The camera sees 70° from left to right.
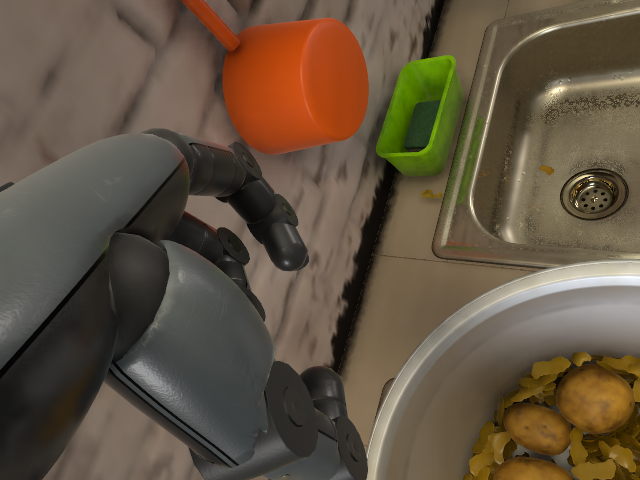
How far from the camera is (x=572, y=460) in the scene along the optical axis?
50.0 centimetres

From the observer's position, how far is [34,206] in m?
0.075

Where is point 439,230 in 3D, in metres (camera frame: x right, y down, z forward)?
(0.188, -0.015, 0.725)

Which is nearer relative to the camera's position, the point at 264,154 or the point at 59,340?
the point at 59,340

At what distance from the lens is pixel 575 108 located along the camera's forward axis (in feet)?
2.728

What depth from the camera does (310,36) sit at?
18.06 inches

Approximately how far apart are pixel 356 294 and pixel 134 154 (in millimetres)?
669

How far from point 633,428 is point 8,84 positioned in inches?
25.70

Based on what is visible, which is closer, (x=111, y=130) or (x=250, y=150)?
(x=111, y=130)

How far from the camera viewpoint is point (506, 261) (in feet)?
2.123

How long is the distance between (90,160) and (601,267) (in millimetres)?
450

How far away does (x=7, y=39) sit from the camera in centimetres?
35.0

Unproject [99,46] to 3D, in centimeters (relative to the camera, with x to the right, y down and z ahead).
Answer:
(-19.5, -17.1, 40.6)

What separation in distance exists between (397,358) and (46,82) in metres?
0.548

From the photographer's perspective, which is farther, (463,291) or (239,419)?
(463,291)

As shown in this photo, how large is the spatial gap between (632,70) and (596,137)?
12.7cm

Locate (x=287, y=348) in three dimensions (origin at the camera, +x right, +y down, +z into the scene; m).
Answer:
(-0.045, 0.150, 0.635)

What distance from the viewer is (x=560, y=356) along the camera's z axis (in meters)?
0.508

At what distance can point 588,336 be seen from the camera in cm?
49.2

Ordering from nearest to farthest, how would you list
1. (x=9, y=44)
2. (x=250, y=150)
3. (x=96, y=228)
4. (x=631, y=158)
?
1. (x=96, y=228)
2. (x=9, y=44)
3. (x=250, y=150)
4. (x=631, y=158)

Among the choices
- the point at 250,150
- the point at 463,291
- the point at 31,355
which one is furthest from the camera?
the point at 463,291

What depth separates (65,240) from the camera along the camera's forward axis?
2.85 inches

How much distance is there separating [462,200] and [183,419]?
0.694 meters
